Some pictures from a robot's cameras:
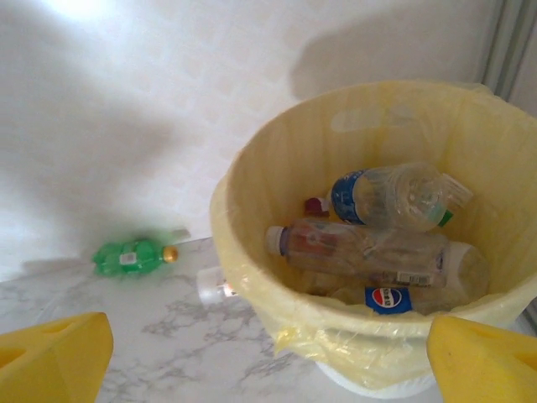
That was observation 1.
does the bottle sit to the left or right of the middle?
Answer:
left
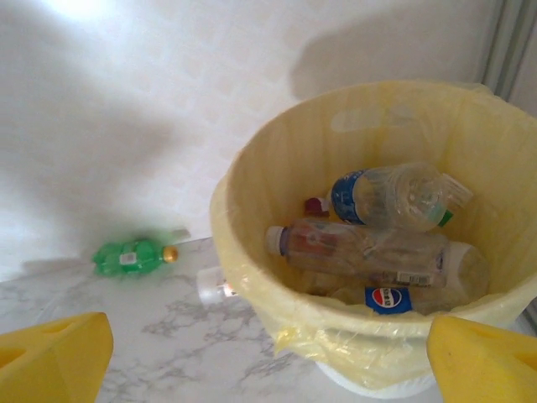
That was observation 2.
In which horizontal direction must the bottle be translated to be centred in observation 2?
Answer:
right
